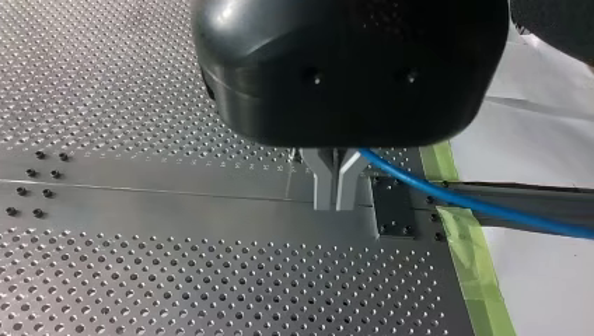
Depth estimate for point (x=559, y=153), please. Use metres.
0.703m

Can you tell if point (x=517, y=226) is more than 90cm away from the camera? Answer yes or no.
no

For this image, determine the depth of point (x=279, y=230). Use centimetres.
53.8cm

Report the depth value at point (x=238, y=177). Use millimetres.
583mm

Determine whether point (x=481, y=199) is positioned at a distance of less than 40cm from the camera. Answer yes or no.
no

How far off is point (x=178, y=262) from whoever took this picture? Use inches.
19.5in

